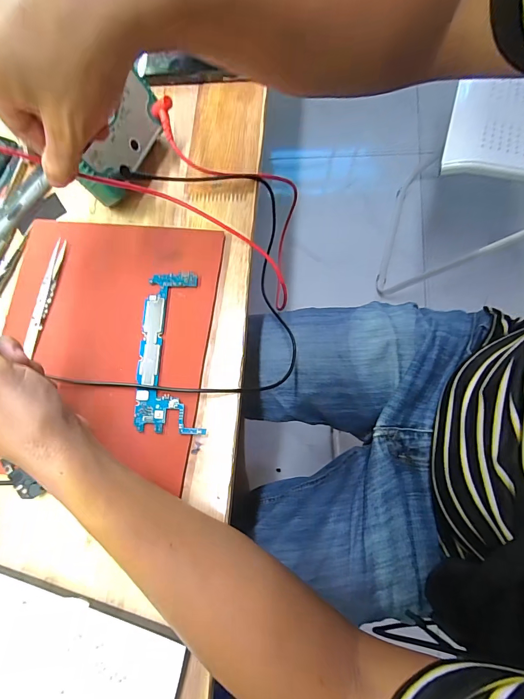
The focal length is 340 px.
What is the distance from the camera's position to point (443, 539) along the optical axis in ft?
1.229

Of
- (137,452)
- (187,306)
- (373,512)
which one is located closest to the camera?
(137,452)

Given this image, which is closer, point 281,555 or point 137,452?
point 137,452

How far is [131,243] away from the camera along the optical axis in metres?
0.335

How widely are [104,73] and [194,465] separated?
0.833 ft

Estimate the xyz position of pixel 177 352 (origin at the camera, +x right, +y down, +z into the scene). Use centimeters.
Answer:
(-7.6, 0.7, 29.4)

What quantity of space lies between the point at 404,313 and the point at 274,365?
0.172 m

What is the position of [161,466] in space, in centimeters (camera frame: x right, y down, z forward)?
(-8.1, 9.5, 25.2)

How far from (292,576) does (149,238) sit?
31.6cm

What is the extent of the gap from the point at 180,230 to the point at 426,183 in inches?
46.29

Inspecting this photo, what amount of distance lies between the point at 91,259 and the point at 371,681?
38.7cm

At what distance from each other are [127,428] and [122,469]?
0.065m

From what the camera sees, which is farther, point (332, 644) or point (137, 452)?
point (137, 452)

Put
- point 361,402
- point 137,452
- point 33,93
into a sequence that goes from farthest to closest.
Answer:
point 361,402, point 137,452, point 33,93

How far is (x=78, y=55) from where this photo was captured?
19.4 cm

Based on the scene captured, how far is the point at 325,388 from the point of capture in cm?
43.7

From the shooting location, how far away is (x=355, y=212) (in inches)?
56.04

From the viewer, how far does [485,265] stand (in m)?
1.127

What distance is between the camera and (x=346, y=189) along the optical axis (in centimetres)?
136.9

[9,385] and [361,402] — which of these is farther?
[361,402]

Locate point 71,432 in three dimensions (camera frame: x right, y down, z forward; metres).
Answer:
(-0.119, 0.053, 0.192)

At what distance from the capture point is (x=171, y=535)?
188 mm

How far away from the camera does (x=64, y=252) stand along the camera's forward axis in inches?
13.00
